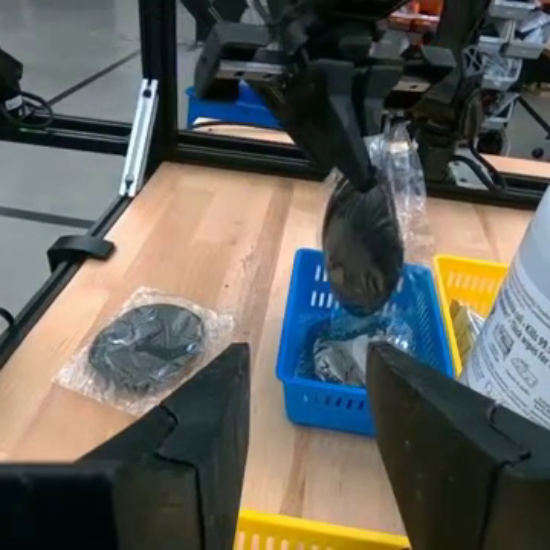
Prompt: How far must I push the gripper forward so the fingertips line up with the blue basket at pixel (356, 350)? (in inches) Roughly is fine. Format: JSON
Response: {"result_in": 8}

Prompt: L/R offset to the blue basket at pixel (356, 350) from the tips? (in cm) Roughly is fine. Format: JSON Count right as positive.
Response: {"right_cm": 5}

